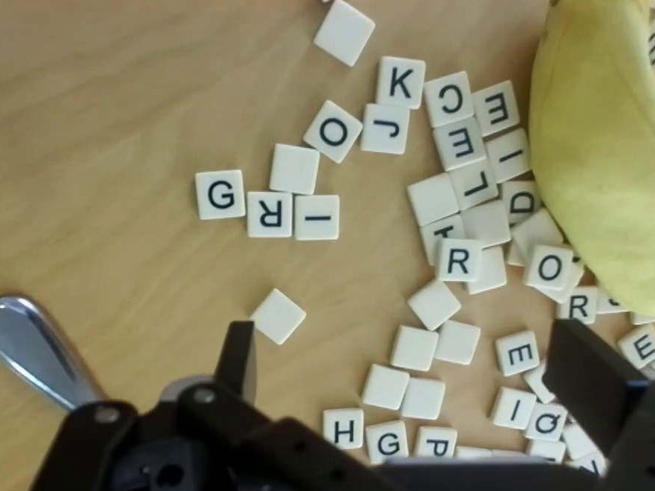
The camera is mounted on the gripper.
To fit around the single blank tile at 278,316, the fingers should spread 0.020m.
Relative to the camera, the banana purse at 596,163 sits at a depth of 0.212m.
